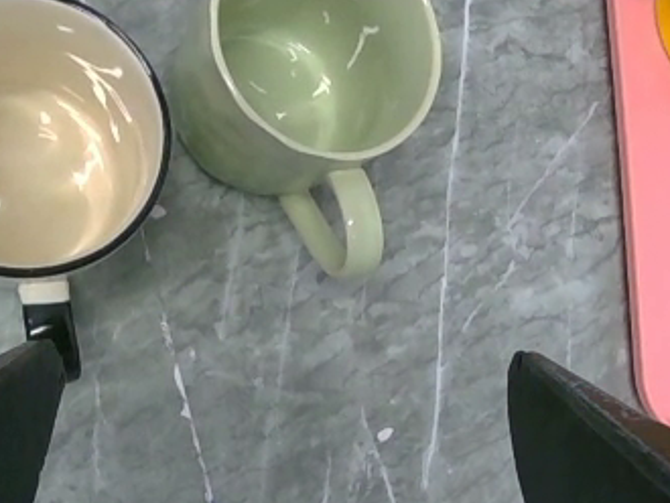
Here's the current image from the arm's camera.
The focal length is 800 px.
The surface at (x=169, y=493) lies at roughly 32.2 centimeters from the camera.
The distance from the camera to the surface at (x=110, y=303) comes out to 32.3 centimeters.
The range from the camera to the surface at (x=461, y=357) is 38.3 centimeters.
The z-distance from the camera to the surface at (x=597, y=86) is 43.7 centimeters.
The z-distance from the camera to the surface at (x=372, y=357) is 36.5 centimeters.
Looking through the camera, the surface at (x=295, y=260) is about 35.7 centimeters away.
